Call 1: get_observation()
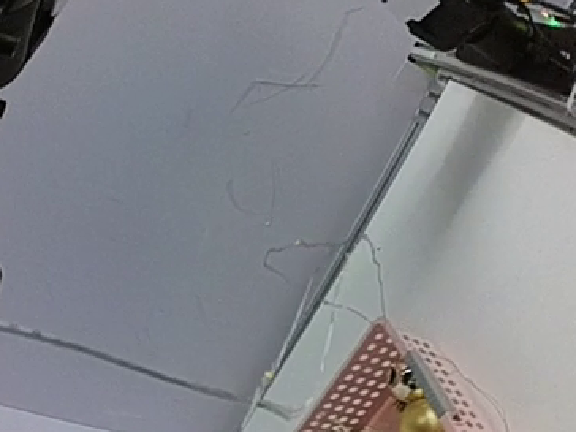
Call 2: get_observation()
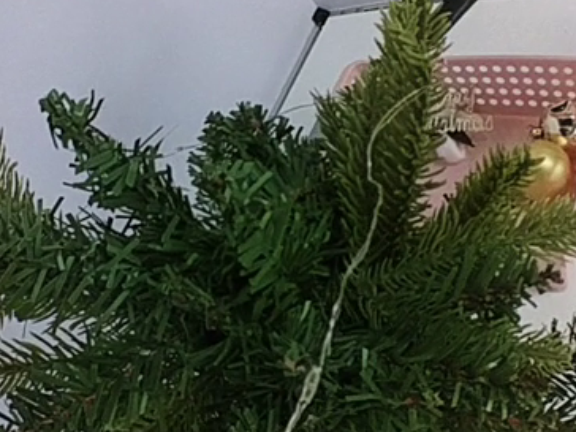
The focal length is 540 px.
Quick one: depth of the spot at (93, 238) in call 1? 27.3 inches
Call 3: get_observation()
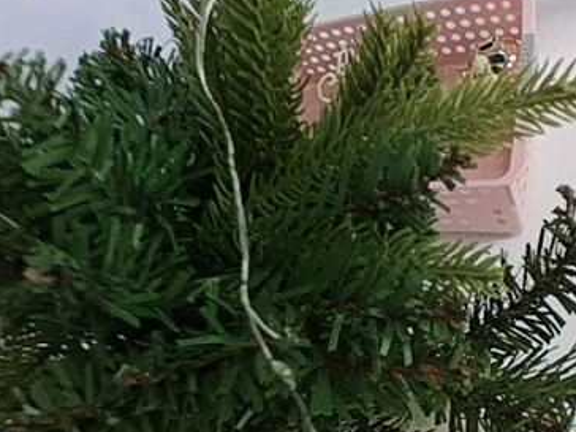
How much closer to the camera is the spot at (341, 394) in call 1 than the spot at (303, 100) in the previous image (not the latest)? 7.3 inches
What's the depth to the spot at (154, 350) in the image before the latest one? 5.9 inches
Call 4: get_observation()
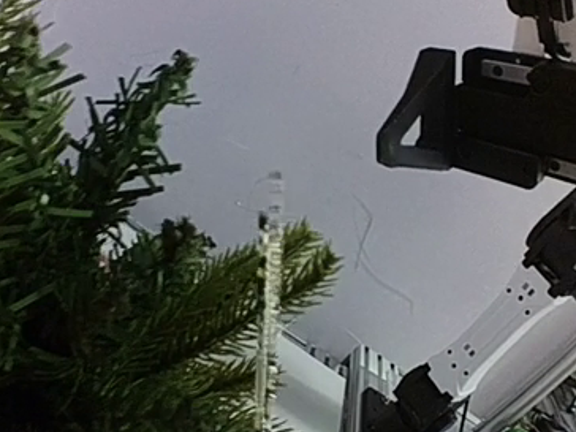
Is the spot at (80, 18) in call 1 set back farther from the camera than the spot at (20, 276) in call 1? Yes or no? No
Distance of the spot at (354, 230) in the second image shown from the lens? 6.9 inches
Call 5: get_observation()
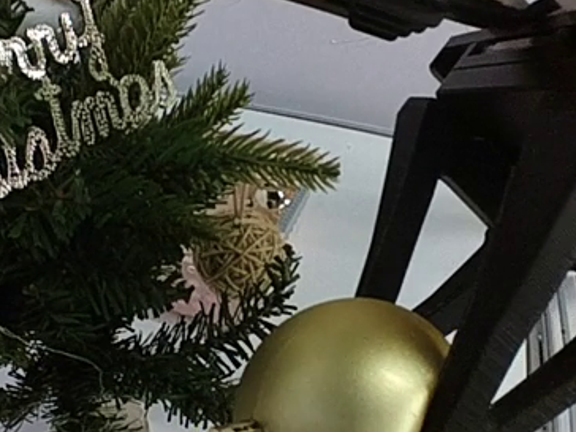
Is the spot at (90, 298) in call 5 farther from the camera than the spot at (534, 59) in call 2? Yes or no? No
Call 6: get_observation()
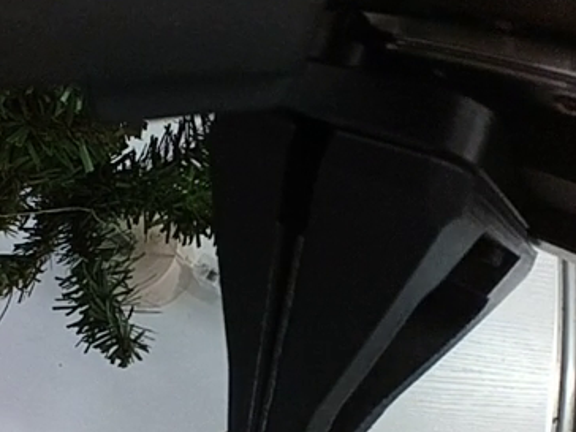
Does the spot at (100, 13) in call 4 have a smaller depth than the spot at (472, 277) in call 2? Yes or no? No
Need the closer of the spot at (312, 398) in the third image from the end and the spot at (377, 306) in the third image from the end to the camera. The spot at (312, 398) in the third image from the end
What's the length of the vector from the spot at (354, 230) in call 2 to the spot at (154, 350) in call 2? 2.9 inches
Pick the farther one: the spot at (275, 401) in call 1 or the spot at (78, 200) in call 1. The spot at (275, 401) in call 1
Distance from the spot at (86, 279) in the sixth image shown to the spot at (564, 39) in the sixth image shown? 7.5 inches
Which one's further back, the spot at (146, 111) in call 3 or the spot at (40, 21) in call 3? The spot at (40, 21) in call 3
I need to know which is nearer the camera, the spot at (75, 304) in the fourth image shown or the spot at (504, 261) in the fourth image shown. The spot at (75, 304) in the fourth image shown
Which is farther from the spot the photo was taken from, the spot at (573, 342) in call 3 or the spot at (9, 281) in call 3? The spot at (573, 342) in call 3
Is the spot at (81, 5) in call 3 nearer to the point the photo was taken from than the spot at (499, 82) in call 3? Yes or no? No
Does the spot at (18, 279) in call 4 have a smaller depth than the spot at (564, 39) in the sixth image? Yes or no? No
